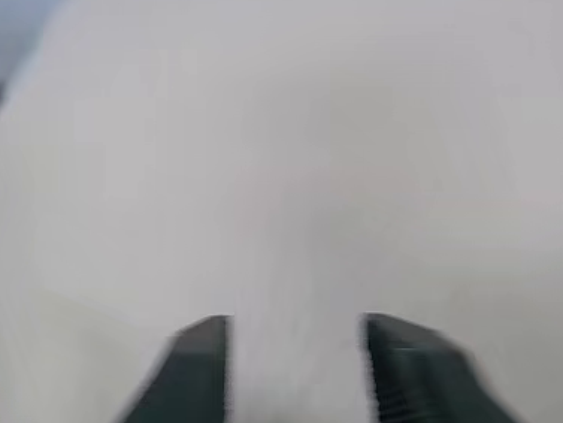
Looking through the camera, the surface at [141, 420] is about 67 millimeters away.
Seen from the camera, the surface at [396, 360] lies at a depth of 81 millimeters.
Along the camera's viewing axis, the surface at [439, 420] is 68 millimeters out.
